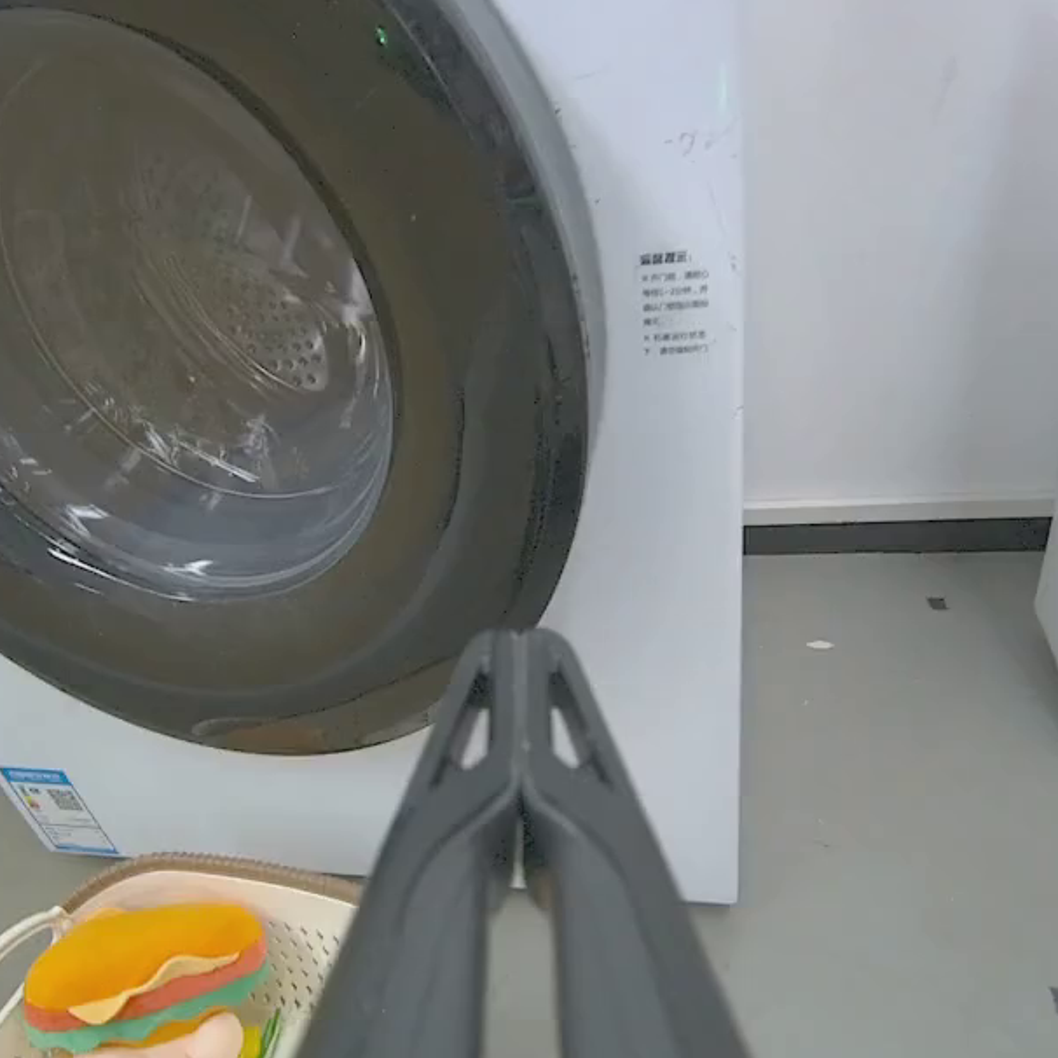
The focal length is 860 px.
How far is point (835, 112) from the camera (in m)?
0.744
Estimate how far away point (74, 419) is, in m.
0.531
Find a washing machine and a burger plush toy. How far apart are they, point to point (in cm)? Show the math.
Washing machine: pixel (206, 285), depth ≈ 46.6 cm
Burger plush toy: pixel (145, 978), depth ≈ 51.4 cm
Difference in the image plane ≈ 40.3 cm
Depth difference = 51.4 - 46.6 = 4.8 cm
Straight-line distance = sqrt(difference in the image plane^2 + depth difference^2) = sqrt(40.3^2 + 4.8^2) = 40.6 cm
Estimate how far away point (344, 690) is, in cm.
49.6
